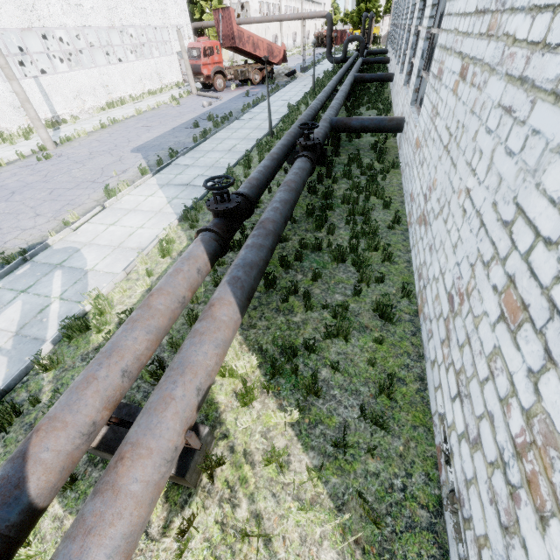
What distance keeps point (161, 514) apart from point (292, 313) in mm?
3469

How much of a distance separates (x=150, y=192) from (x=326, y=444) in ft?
33.0

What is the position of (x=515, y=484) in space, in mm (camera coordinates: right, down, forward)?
(1749, 1515, 2076)

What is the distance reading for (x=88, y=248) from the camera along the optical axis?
773 cm

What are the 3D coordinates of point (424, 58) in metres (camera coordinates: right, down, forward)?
(4.86, -7.44, 9.39)

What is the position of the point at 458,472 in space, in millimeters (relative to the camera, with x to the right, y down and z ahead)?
(1888, 2036, 2955)

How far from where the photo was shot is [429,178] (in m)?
5.96

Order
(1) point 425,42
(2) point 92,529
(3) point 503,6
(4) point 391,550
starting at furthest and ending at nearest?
(1) point 425,42
(3) point 503,6
(4) point 391,550
(2) point 92,529

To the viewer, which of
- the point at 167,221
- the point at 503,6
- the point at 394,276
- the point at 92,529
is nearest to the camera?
the point at 92,529

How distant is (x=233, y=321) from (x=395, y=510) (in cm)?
297

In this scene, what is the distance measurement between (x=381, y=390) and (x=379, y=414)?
1.07 ft

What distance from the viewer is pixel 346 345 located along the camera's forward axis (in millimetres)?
4906

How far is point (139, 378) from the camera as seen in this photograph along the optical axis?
4.66m

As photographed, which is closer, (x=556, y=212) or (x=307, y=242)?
(x=556, y=212)

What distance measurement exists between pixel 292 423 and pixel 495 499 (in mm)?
2333

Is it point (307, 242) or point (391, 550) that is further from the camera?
point (307, 242)

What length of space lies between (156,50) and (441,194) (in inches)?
2895

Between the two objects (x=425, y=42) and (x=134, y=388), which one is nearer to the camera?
(x=134, y=388)

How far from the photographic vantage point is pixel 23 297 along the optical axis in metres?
6.34

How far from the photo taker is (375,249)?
6.80 meters

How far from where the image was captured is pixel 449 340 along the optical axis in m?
3.69

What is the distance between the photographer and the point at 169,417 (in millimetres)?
2908

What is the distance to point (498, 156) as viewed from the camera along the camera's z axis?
3029mm
